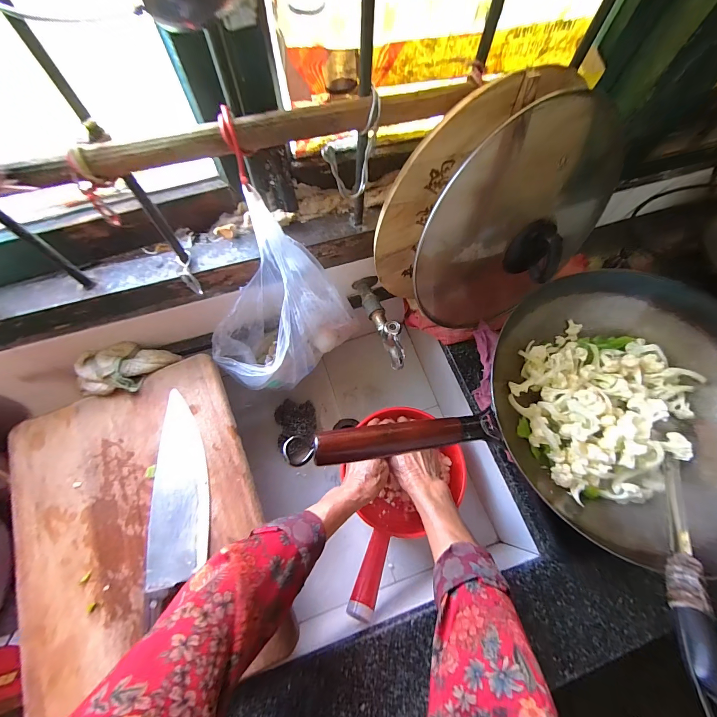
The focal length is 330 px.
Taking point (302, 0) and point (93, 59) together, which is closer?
point (93, 59)

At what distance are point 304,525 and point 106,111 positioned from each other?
0.432 m

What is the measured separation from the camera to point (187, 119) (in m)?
0.350

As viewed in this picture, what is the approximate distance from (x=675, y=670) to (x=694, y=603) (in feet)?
4.064

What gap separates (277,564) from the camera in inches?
12.54

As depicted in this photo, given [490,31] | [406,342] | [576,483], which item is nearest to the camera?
[490,31]

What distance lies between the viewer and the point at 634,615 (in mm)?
408

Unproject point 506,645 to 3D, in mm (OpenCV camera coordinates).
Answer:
(127, 247, 281)

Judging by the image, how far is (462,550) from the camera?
1.189 ft

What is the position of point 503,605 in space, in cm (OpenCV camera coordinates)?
(14.0, 23.8, 31.5)

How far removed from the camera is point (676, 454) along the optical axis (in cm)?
36.6

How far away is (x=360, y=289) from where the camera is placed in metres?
0.549

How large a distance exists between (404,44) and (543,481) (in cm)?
53.0

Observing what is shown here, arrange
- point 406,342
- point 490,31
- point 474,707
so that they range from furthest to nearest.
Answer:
1. point 406,342
2. point 490,31
3. point 474,707

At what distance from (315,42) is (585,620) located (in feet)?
2.410

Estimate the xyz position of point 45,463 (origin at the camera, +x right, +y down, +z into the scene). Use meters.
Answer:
(-0.427, 0.143, 0.445)

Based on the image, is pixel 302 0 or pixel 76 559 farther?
pixel 76 559

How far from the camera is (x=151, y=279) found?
1.386 feet

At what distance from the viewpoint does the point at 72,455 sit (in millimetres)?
448

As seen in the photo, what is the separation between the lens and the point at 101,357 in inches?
18.98

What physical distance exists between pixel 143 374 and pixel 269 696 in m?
0.440

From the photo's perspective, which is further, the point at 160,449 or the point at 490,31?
the point at 160,449

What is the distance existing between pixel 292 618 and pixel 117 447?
0.320 metres
